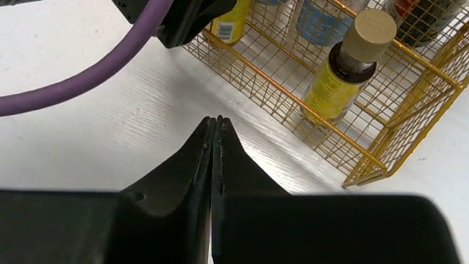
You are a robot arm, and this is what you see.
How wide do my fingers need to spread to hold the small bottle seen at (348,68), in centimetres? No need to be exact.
4

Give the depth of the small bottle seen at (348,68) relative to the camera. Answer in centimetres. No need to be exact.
28

